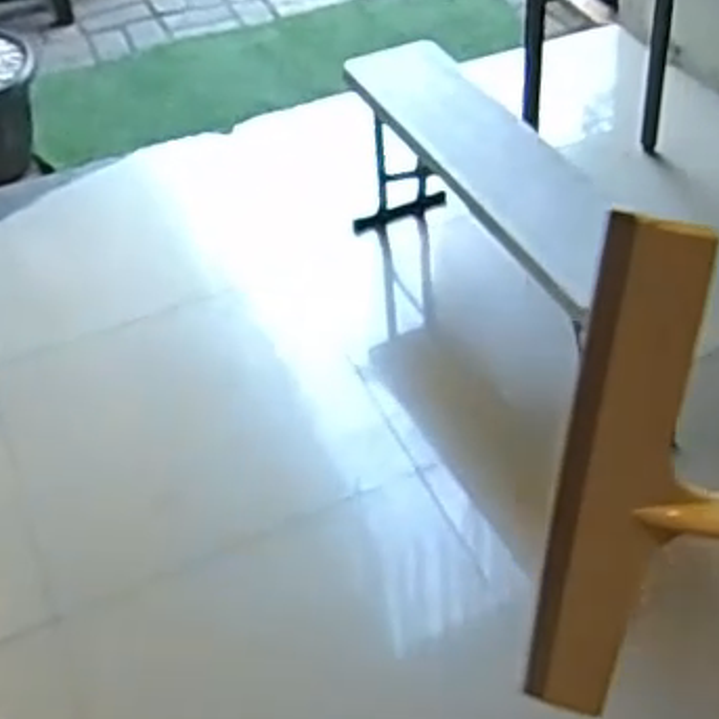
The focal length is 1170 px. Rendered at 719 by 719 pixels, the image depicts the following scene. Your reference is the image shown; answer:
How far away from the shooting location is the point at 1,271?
231.7cm

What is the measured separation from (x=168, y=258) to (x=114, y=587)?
78.9 centimetres

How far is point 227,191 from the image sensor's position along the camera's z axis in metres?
2.573

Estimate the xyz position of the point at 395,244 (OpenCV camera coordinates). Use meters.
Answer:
(0.075, -0.240, 2.409)

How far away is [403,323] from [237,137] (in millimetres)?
598

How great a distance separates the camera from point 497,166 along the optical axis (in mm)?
2069

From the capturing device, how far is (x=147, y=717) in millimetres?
1782

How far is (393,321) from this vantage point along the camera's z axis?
8.201 ft

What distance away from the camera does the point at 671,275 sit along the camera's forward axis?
32.0 centimetres

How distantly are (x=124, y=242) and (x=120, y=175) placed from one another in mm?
288

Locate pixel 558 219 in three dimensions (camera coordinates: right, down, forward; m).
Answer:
(0.351, -0.248, 2.026)

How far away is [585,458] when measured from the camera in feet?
1.243

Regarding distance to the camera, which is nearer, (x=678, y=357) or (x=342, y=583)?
(x=678, y=357)

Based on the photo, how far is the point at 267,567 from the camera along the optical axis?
6.257ft

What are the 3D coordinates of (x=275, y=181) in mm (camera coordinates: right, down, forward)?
(-180, -391, 2557)

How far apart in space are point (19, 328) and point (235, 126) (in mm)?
769

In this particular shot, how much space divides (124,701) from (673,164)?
5.482ft

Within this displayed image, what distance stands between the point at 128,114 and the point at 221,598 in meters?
1.427

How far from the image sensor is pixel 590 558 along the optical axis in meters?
0.405
